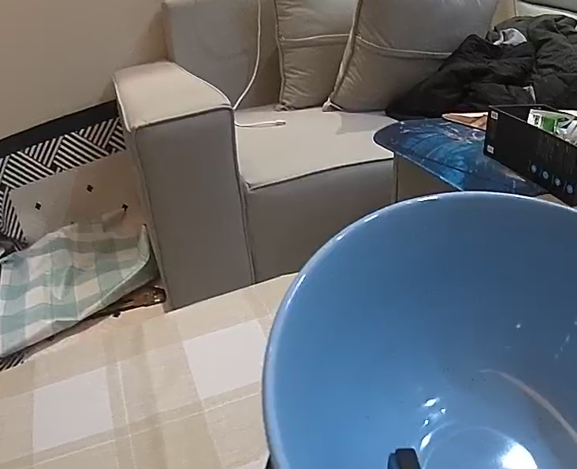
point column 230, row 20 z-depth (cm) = 137.5
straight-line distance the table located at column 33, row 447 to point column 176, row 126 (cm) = 60.9
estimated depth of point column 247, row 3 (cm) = 136.7
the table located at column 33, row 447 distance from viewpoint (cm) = 33.5
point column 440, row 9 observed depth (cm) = 114.4
